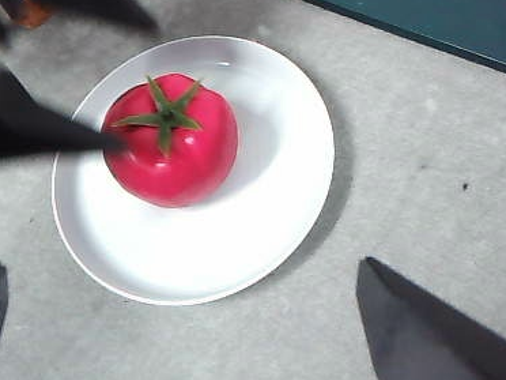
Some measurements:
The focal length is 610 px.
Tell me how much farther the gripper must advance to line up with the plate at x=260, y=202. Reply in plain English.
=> 22.7 centimetres from the fingertips.
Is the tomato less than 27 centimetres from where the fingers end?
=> Yep
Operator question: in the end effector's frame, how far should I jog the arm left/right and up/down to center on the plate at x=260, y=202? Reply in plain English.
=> It's 4.7 centimetres right and 10.2 centimetres down.
